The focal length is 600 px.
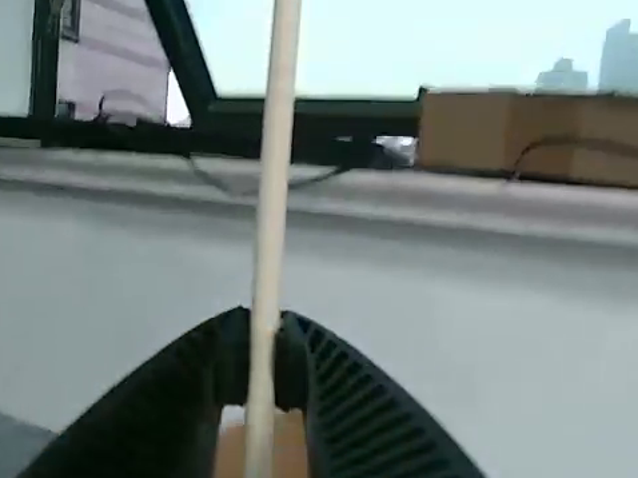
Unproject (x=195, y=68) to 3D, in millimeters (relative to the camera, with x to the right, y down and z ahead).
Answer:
(-182, -251, 871)

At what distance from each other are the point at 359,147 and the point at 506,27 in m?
0.39

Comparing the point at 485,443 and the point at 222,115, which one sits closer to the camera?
the point at 485,443

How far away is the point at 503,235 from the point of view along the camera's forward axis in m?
0.37

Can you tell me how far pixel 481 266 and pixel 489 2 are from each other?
1.390 ft

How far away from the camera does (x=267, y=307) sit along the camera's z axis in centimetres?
12.6

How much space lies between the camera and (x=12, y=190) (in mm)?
548

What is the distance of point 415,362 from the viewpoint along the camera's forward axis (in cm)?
40.2

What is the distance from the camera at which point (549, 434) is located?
0.37m

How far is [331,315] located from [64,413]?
0.28m

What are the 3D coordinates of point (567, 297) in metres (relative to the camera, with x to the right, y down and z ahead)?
(0.146, 0.034, 0.361)

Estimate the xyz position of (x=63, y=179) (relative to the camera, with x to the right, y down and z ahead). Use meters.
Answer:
(-0.211, -0.049, 0.491)

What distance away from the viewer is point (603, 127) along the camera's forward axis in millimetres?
328

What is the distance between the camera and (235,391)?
0.12m

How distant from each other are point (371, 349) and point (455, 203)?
0.12m

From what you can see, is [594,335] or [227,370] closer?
[227,370]

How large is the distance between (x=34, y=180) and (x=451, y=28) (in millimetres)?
485

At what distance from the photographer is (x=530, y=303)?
0.37 m

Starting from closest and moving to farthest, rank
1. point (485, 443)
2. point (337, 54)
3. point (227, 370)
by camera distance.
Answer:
1. point (227, 370)
2. point (485, 443)
3. point (337, 54)

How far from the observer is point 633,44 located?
2.042ft

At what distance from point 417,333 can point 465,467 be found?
0.32m

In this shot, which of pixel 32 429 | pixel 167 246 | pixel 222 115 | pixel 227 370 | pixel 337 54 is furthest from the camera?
pixel 222 115

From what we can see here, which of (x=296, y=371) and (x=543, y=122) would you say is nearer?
(x=296, y=371)
